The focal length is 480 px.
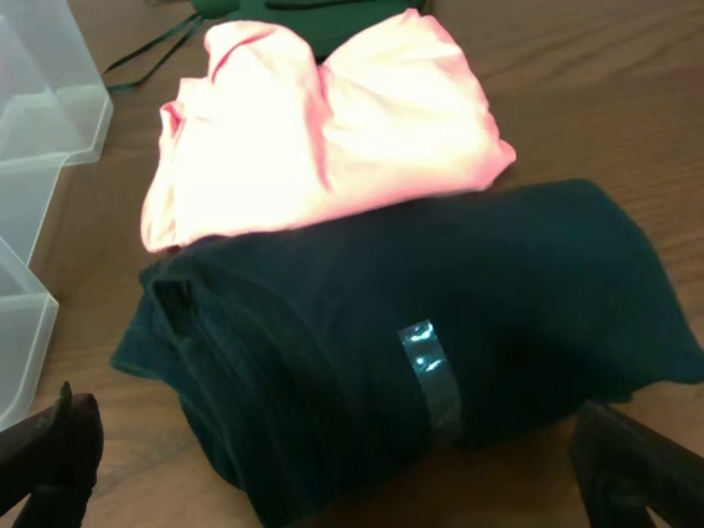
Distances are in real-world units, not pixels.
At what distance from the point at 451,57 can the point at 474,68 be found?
0.058m

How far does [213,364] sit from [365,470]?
0.217 feet

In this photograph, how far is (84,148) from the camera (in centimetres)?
29.6

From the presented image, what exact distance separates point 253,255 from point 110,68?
0.252m

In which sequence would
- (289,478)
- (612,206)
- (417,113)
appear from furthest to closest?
(417,113) → (612,206) → (289,478)

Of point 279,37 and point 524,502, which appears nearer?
point 524,502

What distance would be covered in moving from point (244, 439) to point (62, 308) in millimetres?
140

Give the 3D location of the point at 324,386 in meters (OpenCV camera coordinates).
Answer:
(-0.009, 0.042, 0.163)

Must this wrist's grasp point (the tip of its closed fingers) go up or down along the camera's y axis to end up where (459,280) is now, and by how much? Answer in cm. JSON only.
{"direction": "up", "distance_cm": 2.8}

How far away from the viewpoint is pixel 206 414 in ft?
0.573

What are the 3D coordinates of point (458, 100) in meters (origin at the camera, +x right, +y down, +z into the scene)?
(0.054, -0.083, 0.242)

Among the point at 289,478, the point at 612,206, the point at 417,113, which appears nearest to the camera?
the point at 289,478

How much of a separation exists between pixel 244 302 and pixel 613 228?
0.481 feet

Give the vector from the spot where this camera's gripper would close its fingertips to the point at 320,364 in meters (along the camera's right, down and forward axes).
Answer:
(-0.008, 0.001, 0.071)

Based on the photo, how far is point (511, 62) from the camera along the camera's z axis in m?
0.317

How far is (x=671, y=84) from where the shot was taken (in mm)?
294

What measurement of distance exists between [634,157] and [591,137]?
0.082 feet

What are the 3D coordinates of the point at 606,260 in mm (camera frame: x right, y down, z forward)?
(94, -1, 178)

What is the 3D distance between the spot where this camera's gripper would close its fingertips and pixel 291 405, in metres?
0.071

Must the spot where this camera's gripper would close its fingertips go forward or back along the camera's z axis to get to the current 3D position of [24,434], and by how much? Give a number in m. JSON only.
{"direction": "back", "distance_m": 0.023}

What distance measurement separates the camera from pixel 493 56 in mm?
322

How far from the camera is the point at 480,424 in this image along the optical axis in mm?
165

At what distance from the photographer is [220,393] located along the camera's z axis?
0.170m

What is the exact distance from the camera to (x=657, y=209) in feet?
0.799

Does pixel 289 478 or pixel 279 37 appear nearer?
pixel 289 478

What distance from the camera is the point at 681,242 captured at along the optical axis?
0.760 ft

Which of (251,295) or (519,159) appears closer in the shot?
(251,295)
